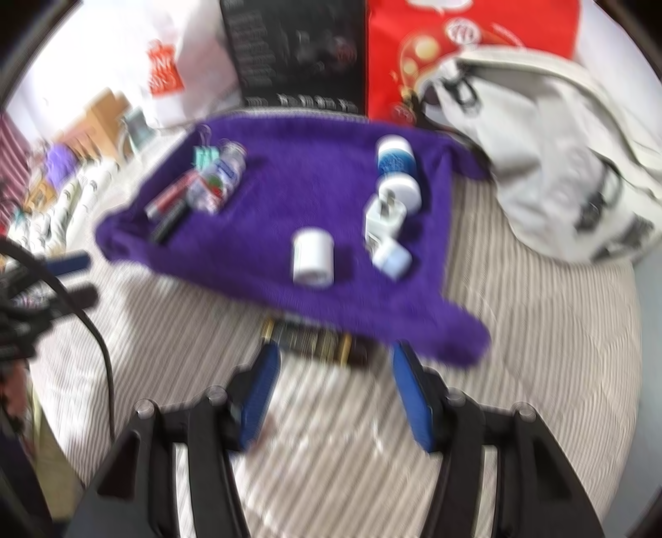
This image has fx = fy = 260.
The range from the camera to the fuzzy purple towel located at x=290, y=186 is 241 millimeters.
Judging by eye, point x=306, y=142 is 266 millimeters from the camera.
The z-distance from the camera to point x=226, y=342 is 182 millimeters.
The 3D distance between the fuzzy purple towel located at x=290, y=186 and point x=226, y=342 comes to 159 millimeters.
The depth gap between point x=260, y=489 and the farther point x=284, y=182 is 114 millimeters.
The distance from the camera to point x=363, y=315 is 145 millimeters.
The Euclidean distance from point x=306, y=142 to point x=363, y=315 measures 224 millimeters.
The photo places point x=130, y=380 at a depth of 166 millimeters.
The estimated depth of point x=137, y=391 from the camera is 161 millimeters.
